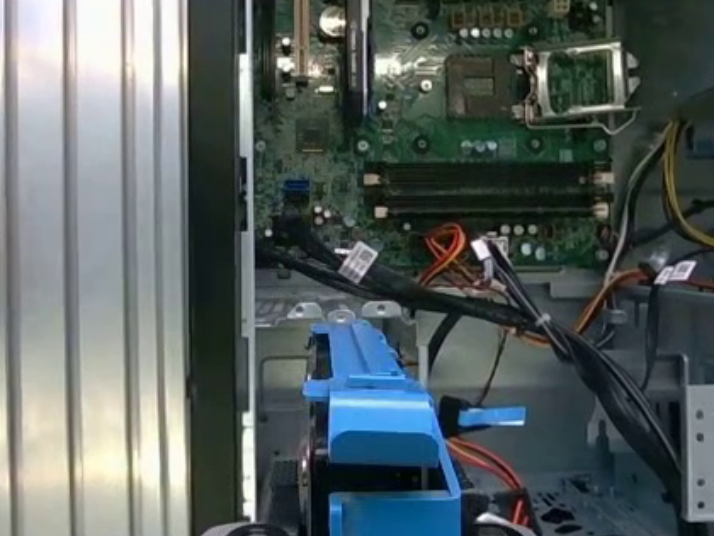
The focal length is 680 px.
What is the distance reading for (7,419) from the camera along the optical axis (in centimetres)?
44.4

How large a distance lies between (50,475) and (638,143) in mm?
454

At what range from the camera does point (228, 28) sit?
27.5 centimetres

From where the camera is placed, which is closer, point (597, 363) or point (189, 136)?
point (189, 136)

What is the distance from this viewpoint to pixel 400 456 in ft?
0.37

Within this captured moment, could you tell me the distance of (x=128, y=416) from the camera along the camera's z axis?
452 millimetres

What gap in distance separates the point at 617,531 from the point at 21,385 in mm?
381

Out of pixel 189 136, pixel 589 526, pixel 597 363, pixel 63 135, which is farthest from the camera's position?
pixel 63 135

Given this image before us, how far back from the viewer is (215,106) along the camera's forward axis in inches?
10.83

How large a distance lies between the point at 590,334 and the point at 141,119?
32.7cm

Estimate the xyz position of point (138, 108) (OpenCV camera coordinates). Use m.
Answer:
(-0.148, -0.108, 0.443)

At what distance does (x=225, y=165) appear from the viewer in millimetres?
277

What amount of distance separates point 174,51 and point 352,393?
38.0 cm

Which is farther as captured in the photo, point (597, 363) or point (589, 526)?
point (589, 526)

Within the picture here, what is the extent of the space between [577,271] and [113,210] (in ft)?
1.03

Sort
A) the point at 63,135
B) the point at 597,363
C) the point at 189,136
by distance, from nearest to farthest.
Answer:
1. the point at 189,136
2. the point at 597,363
3. the point at 63,135

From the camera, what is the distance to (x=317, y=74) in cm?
43.1

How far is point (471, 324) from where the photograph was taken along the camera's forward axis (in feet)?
1.52

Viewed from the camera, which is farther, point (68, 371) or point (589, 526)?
point (68, 371)

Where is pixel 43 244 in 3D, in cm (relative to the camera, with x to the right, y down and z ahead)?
(-21.1, -1.6, 44.1)

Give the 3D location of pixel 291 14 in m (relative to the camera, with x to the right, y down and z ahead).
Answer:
(-0.042, -0.163, 0.425)

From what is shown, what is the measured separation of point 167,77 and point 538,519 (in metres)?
0.37

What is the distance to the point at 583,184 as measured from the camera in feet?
1.44
